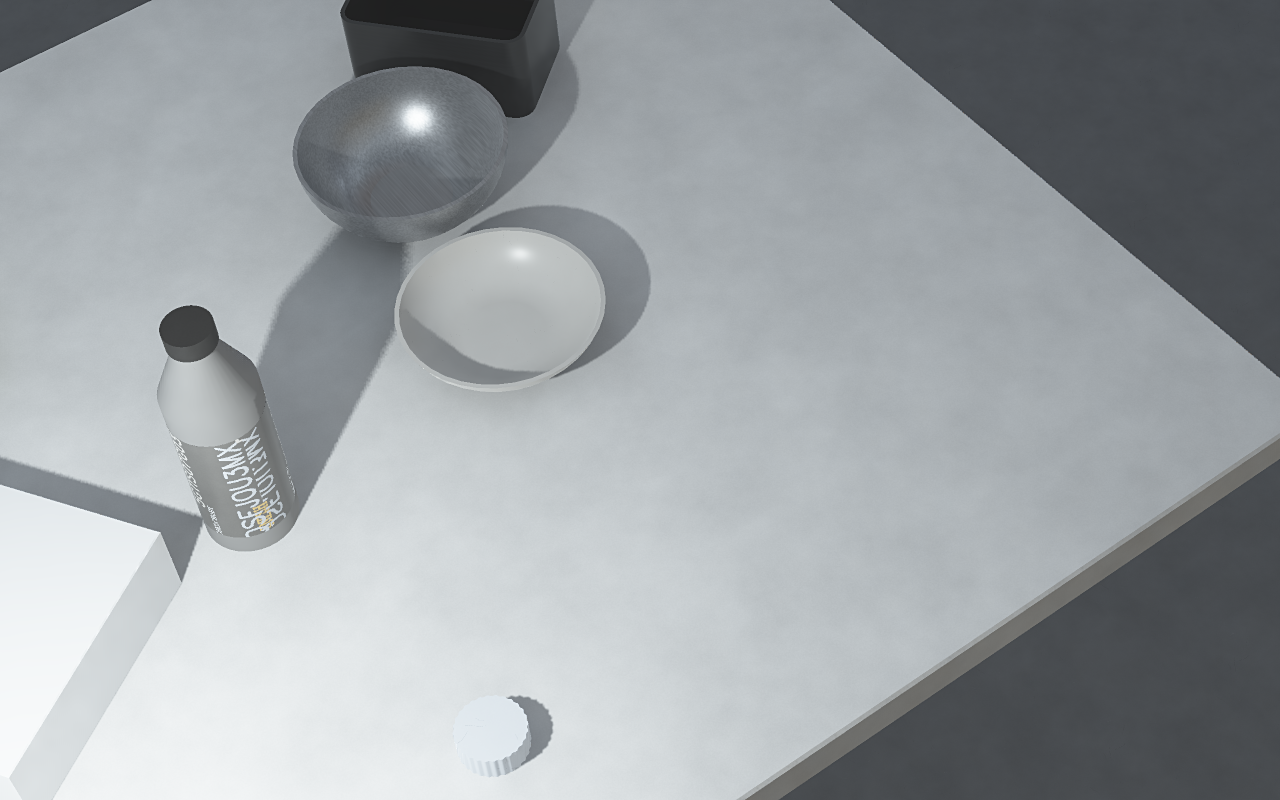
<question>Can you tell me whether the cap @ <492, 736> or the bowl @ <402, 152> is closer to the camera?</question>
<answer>cap</answer>
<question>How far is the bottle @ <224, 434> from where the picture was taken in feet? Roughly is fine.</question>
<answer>4</answer>
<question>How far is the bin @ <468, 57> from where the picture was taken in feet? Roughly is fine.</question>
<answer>5</answer>
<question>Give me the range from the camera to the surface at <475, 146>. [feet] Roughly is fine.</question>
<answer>5</answer>
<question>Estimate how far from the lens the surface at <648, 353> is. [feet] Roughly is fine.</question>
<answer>4</answer>
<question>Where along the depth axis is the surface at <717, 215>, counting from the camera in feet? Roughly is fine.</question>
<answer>5</answer>
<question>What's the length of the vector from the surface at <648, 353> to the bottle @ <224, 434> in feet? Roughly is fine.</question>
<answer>1</answer>
